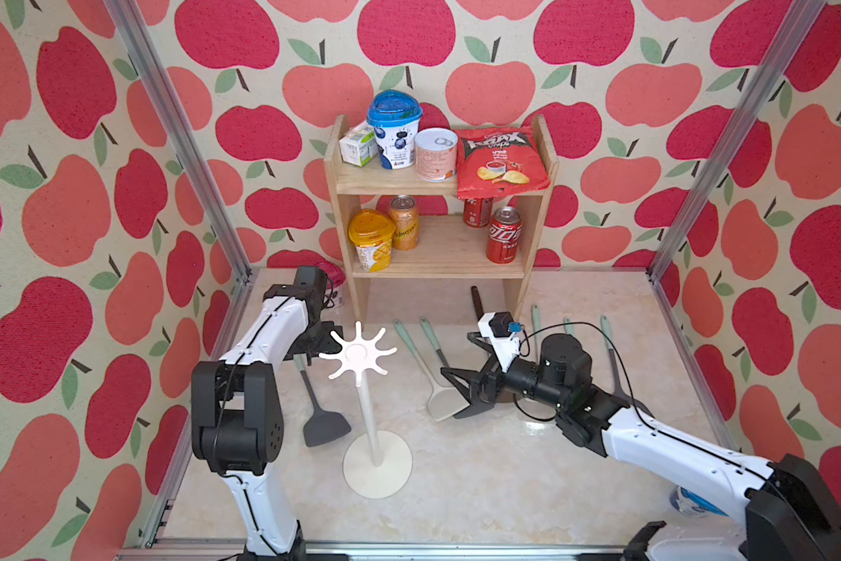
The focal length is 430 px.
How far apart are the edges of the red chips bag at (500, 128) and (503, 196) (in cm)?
15.7
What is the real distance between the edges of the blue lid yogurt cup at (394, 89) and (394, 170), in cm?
13.4
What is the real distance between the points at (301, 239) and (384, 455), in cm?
63.6
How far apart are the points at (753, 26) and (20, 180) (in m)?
1.222
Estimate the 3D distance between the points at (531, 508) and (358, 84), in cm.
91.1
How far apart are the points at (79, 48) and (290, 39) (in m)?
0.340
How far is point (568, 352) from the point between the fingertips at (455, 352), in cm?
21.4
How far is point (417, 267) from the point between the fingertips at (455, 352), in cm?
26.1
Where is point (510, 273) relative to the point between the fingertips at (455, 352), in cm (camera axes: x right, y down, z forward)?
13.0, -15.4, 17.1
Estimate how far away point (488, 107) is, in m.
0.934
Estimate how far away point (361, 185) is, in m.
0.777
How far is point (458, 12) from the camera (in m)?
0.802
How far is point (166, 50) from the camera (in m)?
0.831
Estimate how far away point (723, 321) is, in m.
0.992
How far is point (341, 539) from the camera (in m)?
0.810
